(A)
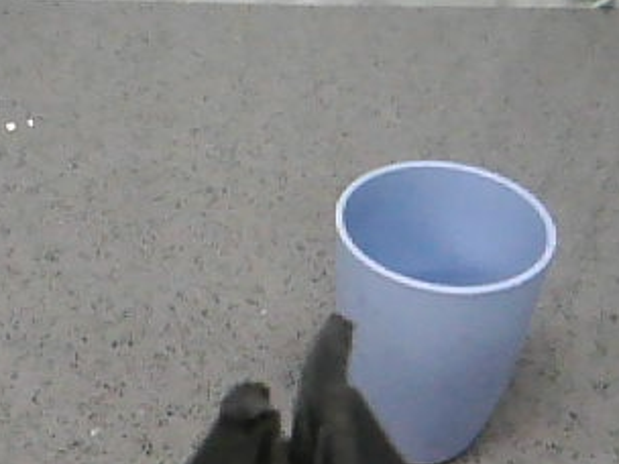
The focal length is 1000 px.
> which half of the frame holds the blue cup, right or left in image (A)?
right
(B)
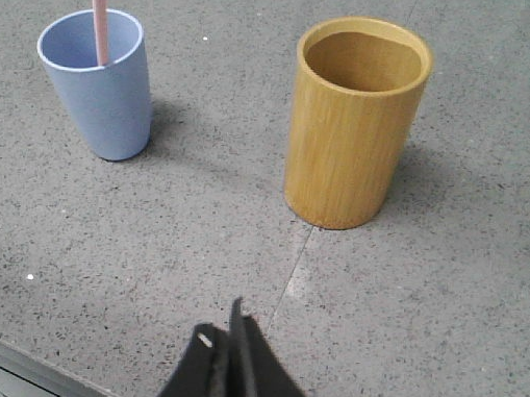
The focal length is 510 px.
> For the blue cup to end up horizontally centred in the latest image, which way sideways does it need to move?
right
